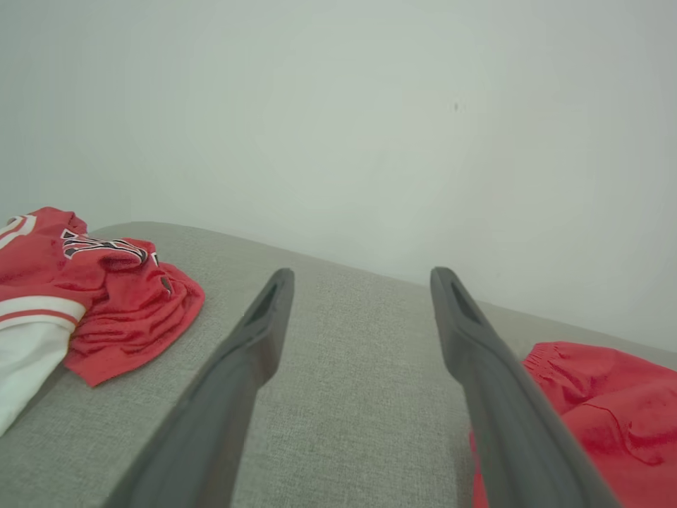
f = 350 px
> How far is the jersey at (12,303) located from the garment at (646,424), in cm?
47.0
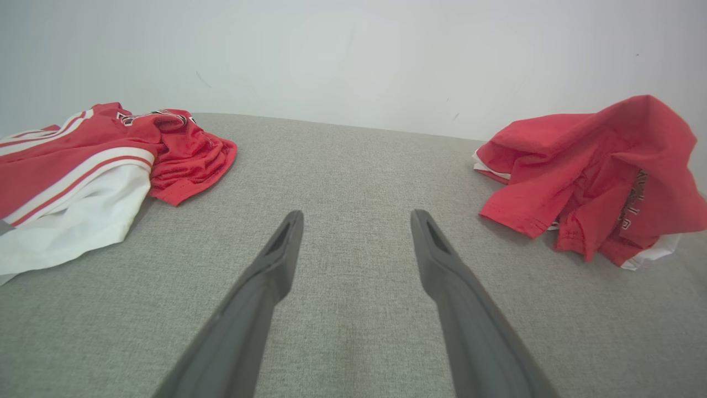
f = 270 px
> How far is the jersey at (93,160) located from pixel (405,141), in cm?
39.3
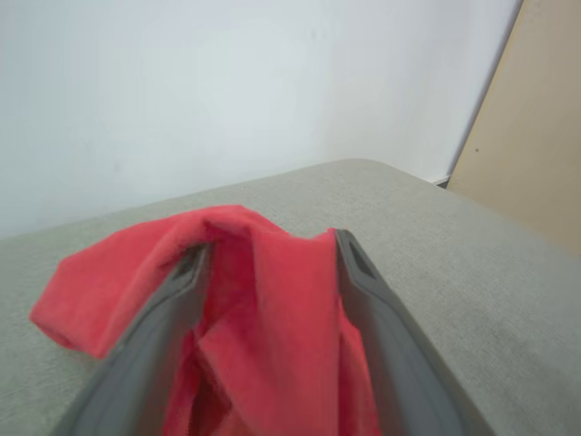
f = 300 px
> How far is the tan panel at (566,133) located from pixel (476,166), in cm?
28.7
